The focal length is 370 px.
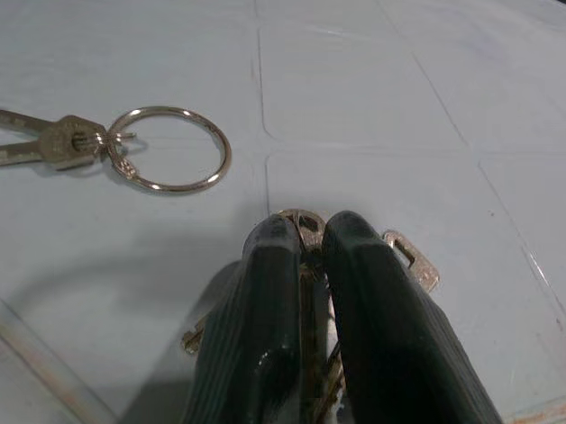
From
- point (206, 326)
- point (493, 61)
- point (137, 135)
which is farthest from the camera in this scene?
point (493, 61)

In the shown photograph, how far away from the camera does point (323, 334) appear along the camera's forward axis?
0.304 ft

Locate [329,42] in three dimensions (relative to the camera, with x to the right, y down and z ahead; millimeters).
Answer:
(28, -102, 219)

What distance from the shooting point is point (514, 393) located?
0.104 metres

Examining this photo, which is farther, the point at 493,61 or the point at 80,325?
the point at 493,61

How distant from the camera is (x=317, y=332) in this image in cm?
9.2

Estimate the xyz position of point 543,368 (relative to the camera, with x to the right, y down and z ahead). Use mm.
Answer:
(79, 47, 112)

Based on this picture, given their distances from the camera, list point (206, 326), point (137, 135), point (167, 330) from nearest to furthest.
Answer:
point (206, 326)
point (167, 330)
point (137, 135)

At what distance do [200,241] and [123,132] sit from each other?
2.02 inches

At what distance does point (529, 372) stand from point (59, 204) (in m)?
0.149

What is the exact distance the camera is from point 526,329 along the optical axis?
12.0 cm

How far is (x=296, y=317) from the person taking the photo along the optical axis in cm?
6.3

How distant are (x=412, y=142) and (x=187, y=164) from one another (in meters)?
0.103

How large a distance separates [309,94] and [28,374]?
14.9 centimetres

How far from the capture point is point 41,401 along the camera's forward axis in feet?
0.265

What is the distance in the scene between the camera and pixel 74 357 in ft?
0.287

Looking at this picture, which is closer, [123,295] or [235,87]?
[123,295]

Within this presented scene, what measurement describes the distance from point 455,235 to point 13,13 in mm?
209

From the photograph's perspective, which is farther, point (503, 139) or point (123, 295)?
point (503, 139)

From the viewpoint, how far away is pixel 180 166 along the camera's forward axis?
0.419 ft

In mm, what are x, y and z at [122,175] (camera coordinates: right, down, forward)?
(-53, -12, 120)

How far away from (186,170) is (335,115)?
0.078 m

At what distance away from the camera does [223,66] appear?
174mm
